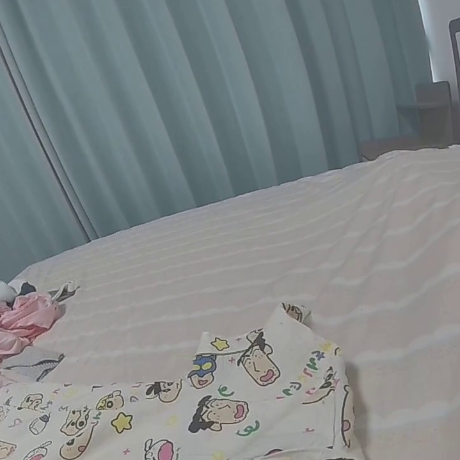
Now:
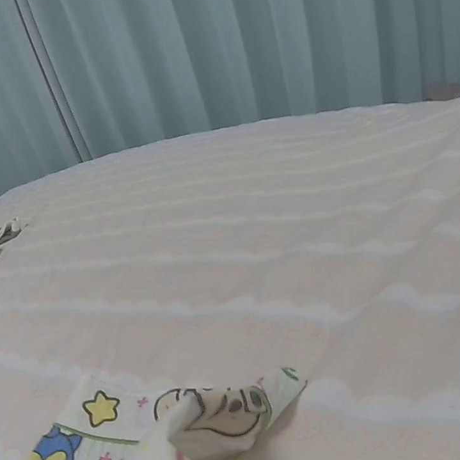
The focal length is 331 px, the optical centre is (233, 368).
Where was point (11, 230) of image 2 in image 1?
[67, 290]
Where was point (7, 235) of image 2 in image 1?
[65, 294]
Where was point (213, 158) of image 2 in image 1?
[214, 228]
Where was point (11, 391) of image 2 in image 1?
[142, 361]
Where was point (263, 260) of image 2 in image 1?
[270, 281]
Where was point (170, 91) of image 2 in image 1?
[160, 175]
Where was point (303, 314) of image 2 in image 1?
[296, 298]
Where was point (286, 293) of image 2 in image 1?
[286, 292]
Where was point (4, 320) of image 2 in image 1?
[108, 336]
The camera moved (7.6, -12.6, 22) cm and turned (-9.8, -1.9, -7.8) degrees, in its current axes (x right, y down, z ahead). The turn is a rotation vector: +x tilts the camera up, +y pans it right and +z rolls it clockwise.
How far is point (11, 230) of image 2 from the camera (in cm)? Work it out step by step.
Same point in image 1: (67, 290)
Lens distortion: too large to triangulate
Depth ≈ 58.9 cm
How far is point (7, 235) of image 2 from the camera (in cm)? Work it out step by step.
Same point in image 1: (65, 294)
Lens distortion: too large to triangulate
Depth ≈ 58.7 cm
